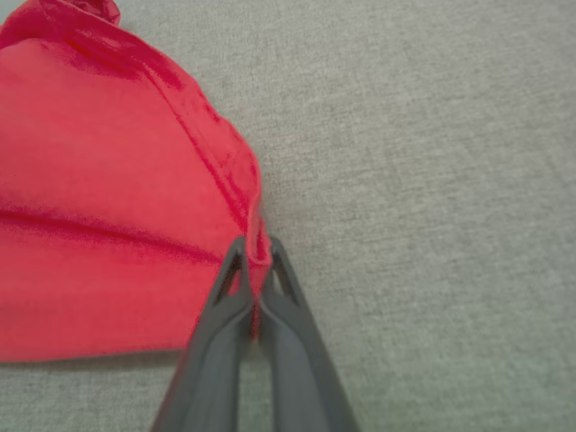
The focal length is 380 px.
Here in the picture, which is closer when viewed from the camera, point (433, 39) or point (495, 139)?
point (495, 139)

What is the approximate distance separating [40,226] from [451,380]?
141mm

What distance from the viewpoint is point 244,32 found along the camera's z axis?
7.63 inches

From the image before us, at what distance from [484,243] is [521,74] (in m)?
0.075

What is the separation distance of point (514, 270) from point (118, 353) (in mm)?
112

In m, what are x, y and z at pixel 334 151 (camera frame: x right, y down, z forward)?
(0.016, -0.023, 0.133)

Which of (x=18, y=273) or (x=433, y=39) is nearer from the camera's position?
(x=18, y=273)

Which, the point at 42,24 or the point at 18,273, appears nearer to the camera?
the point at 18,273

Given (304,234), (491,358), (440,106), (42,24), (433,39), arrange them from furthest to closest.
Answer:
(42,24), (433,39), (440,106), (304,234), (491,358)

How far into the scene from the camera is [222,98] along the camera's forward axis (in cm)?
16.2

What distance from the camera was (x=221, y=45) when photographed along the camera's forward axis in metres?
0.190

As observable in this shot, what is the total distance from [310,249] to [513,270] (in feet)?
0.178

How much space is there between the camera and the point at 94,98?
0.169 m

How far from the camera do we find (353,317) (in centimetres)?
10.1

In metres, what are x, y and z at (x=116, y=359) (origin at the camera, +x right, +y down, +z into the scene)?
(-0.050, 0.042, 0.105)

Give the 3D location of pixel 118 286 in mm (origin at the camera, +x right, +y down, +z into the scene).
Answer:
(-53, 22, 113)

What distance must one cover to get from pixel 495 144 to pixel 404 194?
3.5 centimetres

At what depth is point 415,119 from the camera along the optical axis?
0.448 ft

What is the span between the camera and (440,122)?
134mm

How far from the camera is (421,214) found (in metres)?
0.115

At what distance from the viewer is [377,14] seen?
18.2 centimetres

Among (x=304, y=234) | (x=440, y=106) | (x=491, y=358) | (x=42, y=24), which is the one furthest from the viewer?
(x=42, y=24)

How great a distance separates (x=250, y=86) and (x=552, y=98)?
112 mm
